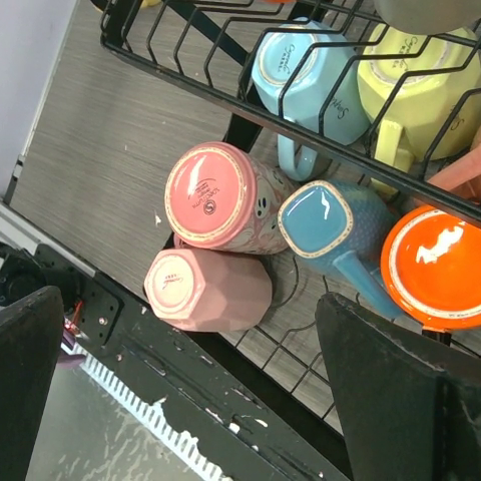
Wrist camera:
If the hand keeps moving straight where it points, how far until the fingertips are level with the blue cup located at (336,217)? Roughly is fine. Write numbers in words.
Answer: one hundred twenty-one millimetres
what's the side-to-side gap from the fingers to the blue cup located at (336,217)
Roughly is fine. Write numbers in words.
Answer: right: ninety-eight millimetres
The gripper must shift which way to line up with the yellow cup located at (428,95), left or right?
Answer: right
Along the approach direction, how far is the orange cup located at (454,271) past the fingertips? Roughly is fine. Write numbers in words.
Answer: seventy-seven millimetres
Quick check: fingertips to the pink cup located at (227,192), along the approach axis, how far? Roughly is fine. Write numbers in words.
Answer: one hundred sixty-four millimetres
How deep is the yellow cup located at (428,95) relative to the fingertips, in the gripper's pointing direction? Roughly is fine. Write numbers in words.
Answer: one hundred sixty-three millimetres
